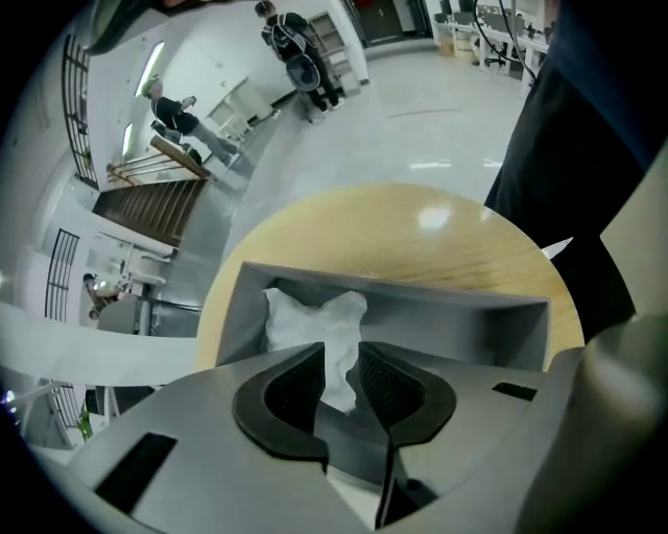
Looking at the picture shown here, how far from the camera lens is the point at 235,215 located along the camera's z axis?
3.811 ft

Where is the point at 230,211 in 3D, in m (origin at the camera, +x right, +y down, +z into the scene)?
(-0.996, -0.517, 1.236)

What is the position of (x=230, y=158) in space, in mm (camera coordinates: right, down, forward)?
(-1490, -1504, 1654)

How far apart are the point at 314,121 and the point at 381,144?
51.50 inches

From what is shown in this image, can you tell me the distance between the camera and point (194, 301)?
1140 millimetres

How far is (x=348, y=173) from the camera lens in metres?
1.194

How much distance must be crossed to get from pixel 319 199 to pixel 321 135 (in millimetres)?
1975

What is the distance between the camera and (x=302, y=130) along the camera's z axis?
1.739 meters

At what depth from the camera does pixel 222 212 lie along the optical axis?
4.295 feet

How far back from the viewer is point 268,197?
56.01 inches

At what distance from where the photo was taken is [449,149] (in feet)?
2.955

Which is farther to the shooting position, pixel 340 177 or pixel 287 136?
pixel 287 136

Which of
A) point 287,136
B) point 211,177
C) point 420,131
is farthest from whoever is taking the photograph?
point 211,177

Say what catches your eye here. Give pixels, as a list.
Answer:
- open box (459, 318)

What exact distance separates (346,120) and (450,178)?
4.727 ft

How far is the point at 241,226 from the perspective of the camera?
3.910 feet

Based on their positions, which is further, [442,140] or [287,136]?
[287,136]

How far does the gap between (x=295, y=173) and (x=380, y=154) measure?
2.811 feet
